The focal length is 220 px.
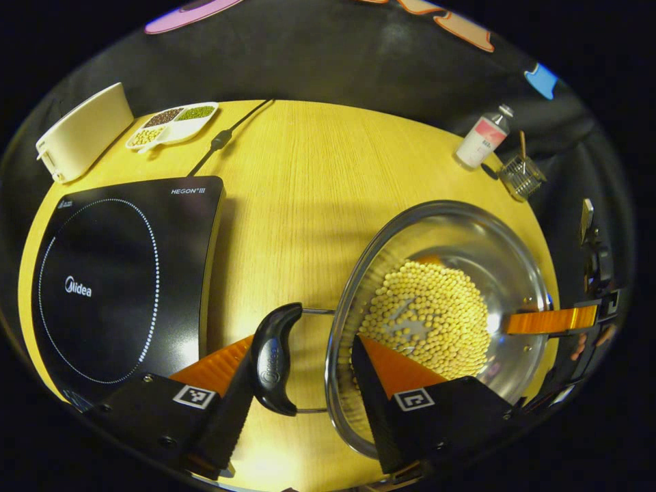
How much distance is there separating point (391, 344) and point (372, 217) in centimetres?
15.2

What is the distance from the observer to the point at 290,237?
0.211 meters

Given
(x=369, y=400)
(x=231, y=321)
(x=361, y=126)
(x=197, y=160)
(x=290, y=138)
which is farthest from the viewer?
(x=361, y=126)

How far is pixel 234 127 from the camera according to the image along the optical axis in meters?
0.254

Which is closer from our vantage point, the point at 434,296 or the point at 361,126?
the point at 434,296

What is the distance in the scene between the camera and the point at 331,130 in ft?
1.001

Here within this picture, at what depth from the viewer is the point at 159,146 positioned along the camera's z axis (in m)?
0.236

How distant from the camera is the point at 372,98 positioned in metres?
0.344

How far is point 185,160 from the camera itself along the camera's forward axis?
9.05 inches

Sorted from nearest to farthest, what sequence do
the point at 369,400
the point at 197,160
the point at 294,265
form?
the point at 369,400
the point at 294,265
the point at 197,160

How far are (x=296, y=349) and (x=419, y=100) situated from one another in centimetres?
53.1

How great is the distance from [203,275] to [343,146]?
270 millimetres

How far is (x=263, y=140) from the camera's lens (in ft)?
0.882

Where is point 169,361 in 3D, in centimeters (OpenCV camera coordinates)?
(-10.8, 9.1, 10.1)

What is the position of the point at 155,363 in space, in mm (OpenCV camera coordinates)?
(-121, 96, 96)

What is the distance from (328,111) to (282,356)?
16.76 inches

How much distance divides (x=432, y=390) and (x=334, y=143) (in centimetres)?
33.0

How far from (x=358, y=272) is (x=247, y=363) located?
90 millimetres

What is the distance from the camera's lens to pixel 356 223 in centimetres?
23.3

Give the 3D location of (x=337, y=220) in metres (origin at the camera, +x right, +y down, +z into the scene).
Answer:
(0.011, -0.031, 0.230)

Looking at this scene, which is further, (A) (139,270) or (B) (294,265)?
(B) (294,265)

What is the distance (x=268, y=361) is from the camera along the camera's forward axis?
0.097 metres

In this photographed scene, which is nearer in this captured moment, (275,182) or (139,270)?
(139,270)
